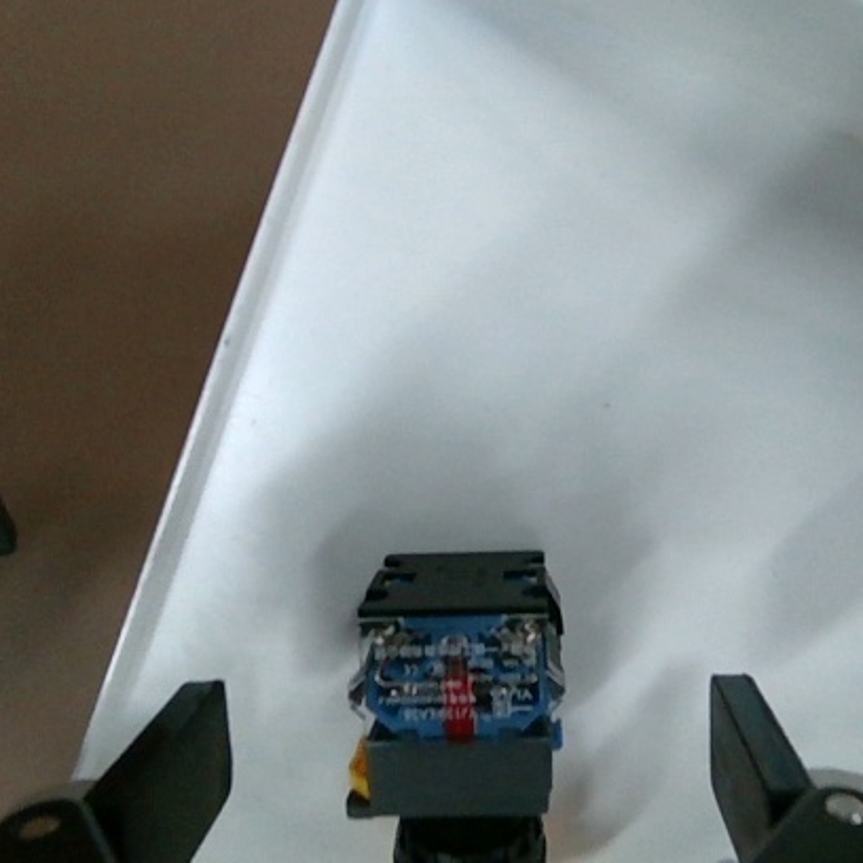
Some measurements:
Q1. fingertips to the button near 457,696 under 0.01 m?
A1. No

